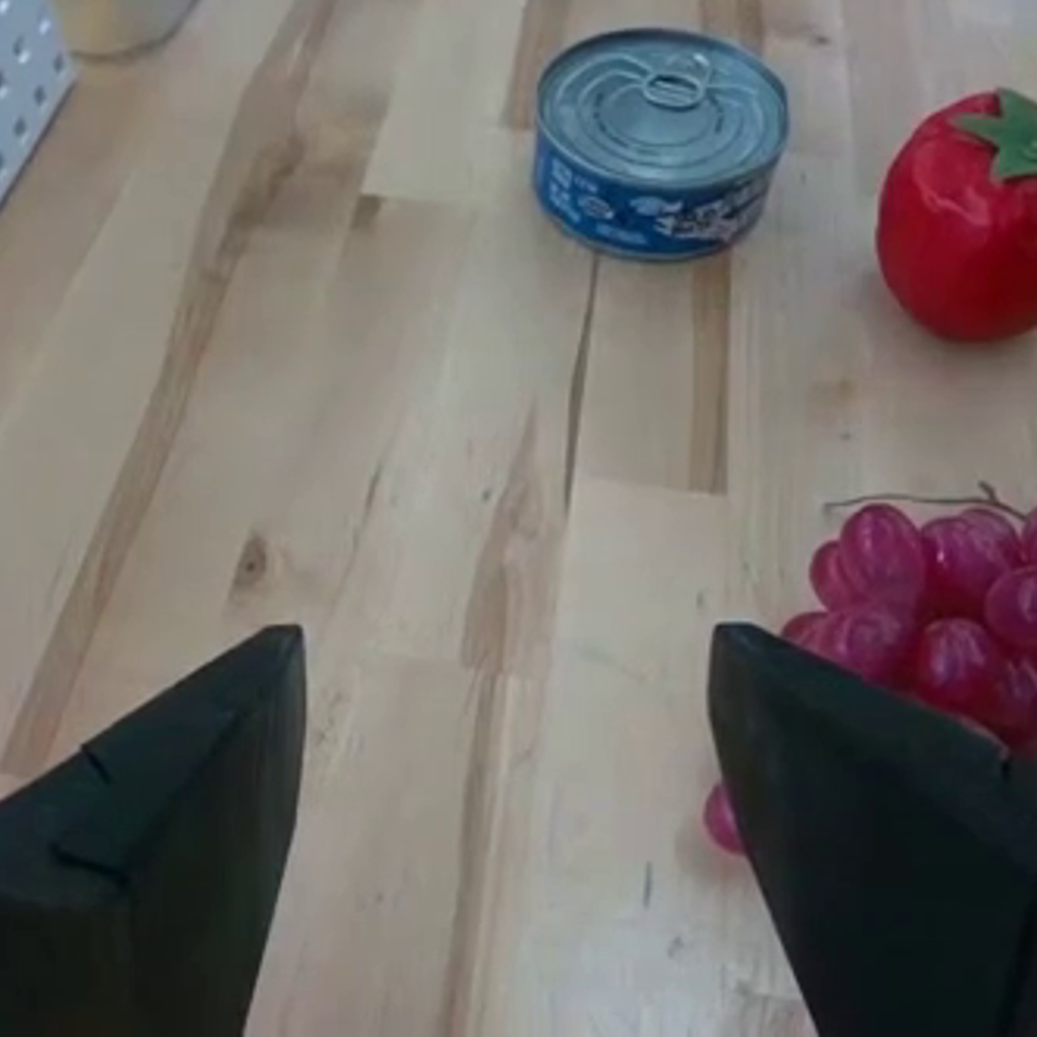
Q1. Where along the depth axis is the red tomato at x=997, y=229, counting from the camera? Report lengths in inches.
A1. The depth is 10.7in.

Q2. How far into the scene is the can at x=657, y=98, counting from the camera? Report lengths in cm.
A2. 32.5cm or so.

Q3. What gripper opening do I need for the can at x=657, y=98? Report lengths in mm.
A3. roughly 77mm

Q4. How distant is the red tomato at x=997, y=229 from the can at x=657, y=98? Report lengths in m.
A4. About 0.111m.

